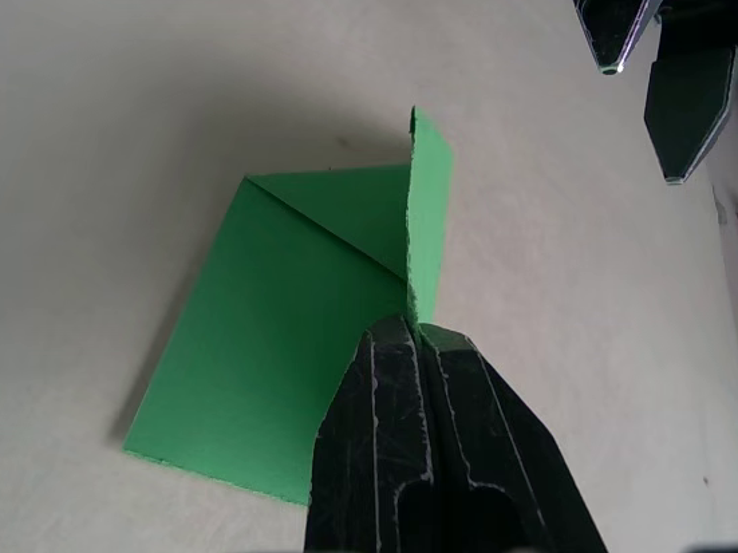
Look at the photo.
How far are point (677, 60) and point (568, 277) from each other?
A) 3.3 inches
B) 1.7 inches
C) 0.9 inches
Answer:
A)
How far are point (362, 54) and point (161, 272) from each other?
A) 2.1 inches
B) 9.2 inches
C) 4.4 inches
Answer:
C)
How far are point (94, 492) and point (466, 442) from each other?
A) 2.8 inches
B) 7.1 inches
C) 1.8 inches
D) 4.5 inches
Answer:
A)
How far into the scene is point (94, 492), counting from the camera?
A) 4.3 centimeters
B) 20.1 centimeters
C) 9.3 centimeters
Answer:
C)
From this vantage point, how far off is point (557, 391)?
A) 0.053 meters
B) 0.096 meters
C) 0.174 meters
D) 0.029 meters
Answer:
C)
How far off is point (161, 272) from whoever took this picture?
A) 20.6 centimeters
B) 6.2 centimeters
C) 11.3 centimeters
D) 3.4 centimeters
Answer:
C)
